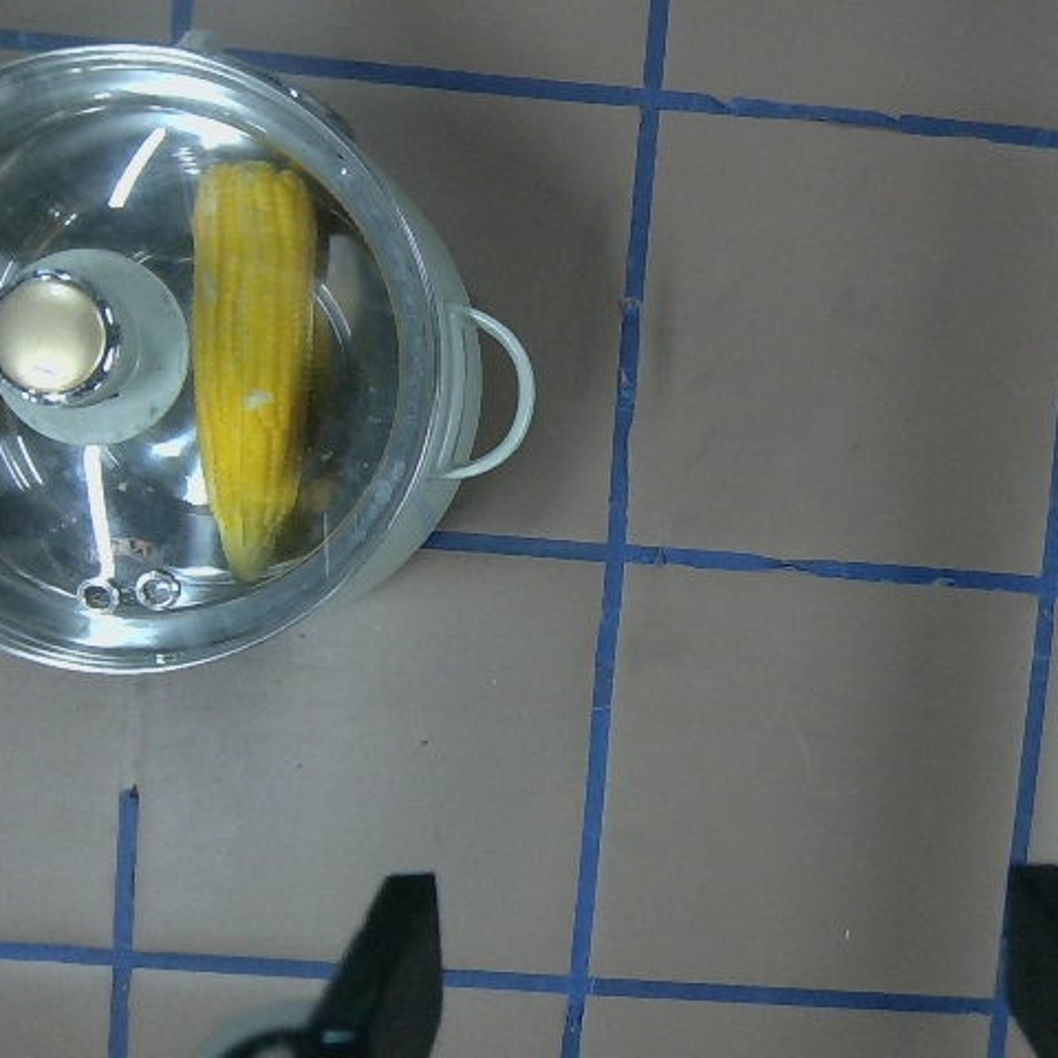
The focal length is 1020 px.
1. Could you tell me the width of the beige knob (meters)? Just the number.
0.039
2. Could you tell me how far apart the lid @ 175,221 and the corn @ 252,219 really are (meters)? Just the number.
0.079
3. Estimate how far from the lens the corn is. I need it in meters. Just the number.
0.433
